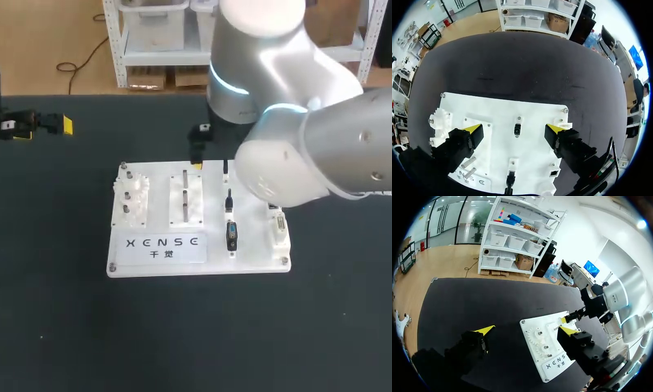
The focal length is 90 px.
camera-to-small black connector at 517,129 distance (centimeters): 11.8
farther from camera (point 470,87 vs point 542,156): point 470,87
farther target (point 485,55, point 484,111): point 485,55
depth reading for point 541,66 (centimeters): 18.1
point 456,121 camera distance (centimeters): 14.3
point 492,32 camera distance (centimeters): 22.3
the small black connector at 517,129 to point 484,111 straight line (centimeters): 7.1
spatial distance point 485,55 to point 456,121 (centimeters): 17.4
